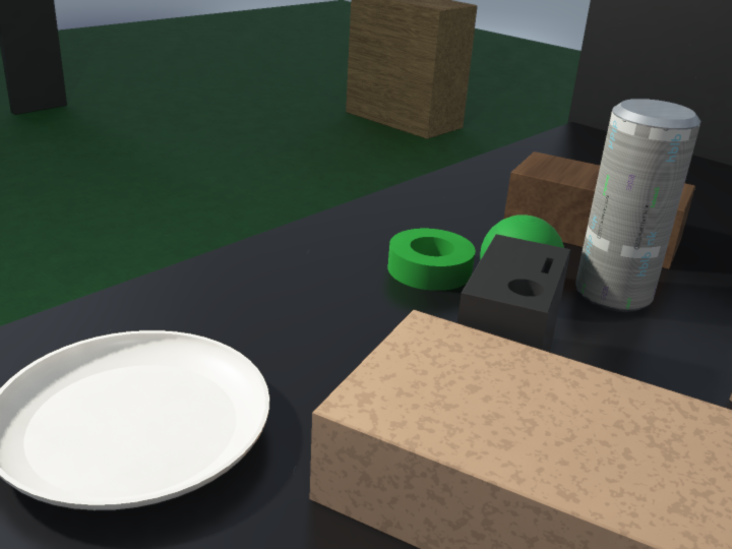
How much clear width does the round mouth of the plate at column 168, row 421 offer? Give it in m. 0.131 meters.
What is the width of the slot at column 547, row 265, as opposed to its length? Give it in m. 0.004 meters.
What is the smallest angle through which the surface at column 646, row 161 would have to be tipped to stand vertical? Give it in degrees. 0°.
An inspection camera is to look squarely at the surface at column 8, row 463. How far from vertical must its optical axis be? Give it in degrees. 32°.
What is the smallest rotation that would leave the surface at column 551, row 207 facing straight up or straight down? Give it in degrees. 90°.
